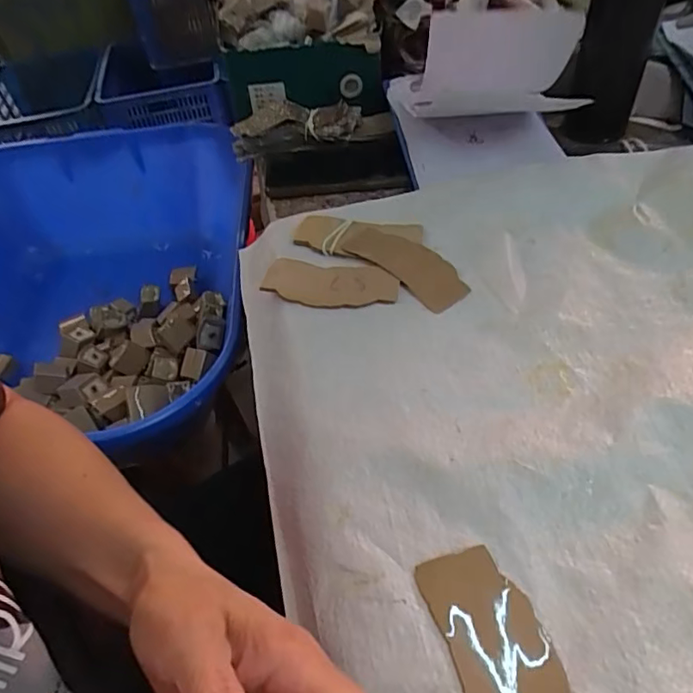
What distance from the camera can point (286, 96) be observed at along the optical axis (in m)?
0.59

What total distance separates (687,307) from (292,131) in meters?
0.42

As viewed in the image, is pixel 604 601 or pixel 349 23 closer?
pixel 604 601

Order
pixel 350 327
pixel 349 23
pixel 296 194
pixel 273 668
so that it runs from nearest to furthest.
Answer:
1. pixel 273 668
2. pixel 350 327
3. pixel 296 194
4. pixel 349 23

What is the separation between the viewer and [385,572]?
28.3 cm

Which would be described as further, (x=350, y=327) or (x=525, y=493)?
(x=350, y=327)

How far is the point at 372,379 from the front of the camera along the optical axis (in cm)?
37.4

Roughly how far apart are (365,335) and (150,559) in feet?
0.73

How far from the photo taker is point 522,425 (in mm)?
335

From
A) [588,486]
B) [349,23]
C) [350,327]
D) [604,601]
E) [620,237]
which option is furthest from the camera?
[349,23]

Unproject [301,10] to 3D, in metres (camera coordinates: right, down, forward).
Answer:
(-0.048, -0.357, 0.573)

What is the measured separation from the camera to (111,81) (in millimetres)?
1718

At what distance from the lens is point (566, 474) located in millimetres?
307

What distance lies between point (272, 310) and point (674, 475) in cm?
30.0

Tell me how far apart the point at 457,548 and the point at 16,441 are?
250 mm

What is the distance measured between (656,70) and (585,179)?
21.3 cm

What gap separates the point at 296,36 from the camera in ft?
1.93

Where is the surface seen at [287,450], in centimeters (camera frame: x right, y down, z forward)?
(-4.0, 7.0, 36.2)

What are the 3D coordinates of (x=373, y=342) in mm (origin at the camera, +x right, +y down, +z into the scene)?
(20, -3, 401)

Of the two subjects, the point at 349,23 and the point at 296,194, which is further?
the point at 349,23

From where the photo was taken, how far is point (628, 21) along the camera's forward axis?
59.5 centimetres

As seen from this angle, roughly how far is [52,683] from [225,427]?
885mm

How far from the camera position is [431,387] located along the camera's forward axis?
1.201 ft
